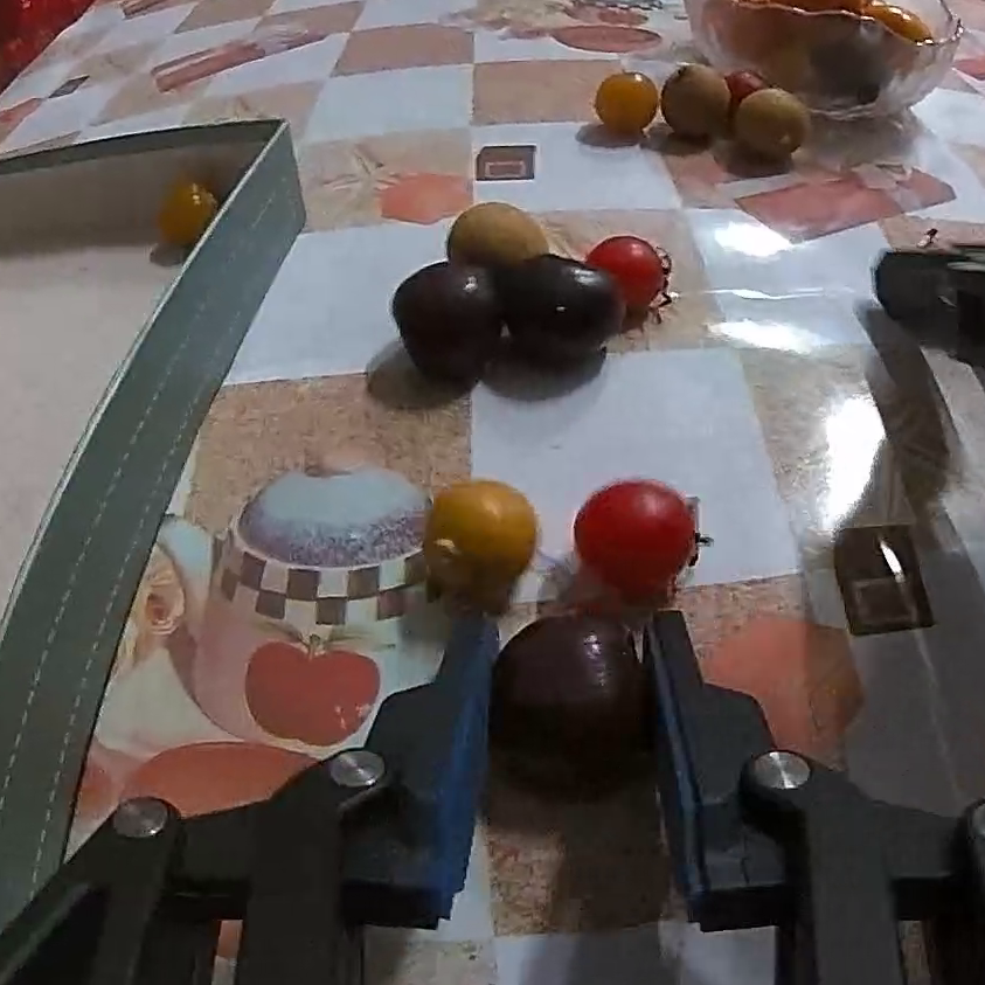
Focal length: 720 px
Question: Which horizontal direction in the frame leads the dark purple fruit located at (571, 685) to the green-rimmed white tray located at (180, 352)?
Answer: Left

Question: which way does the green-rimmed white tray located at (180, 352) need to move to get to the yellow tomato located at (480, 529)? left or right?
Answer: Right

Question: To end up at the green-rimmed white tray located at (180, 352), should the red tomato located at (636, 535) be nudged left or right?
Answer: Left

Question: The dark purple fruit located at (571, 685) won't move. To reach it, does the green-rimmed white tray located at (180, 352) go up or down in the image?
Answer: Down

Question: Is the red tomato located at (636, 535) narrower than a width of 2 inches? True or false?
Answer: True

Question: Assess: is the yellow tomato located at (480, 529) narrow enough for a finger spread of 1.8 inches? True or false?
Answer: True

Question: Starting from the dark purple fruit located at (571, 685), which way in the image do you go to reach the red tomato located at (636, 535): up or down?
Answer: Up

